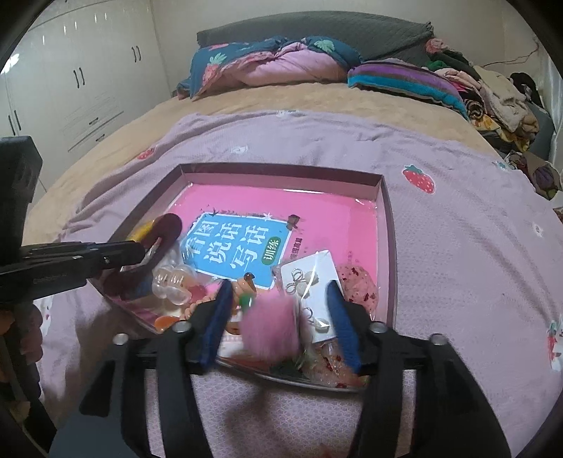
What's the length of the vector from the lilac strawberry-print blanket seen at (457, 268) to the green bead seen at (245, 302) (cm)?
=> 21.2 cm
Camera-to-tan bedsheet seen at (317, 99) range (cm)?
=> 64.0 cm
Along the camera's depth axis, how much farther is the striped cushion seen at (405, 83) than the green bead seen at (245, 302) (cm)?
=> 54.3 cm
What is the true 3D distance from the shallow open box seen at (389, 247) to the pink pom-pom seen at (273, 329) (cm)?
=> 12.5 cm
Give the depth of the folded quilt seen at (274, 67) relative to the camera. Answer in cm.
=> 89.1 cm
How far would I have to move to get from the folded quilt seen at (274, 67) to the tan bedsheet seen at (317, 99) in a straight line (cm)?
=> 49.5 cm
